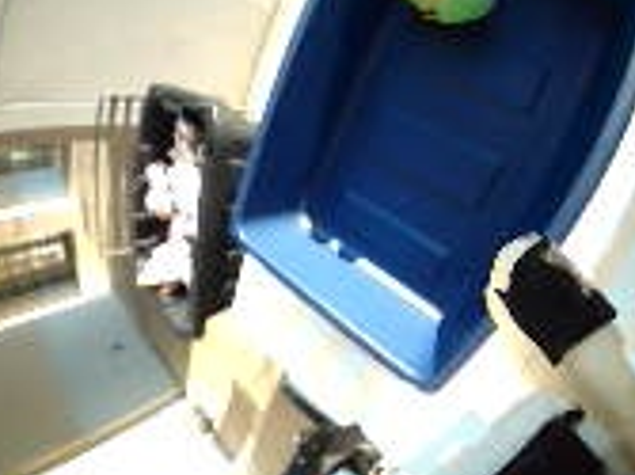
- How far off is the point at (x=256, y=256) from whoever took this picture? In inches, please. Leave out the unit.
= 10.8
- What's the depth of the point at (x=325, y=214) in this frame? In inches, please. Leave out the unit.
= 13.1
- From where this photo was taken, how far away is the point at (x=112, y=279)? In inches, please. Leave out the unit.
= 147.8
- how far between the point at (x=519, y=13) and the point at (x=252, y=169)
In inches, please. Leave out the unit.
= 11.1
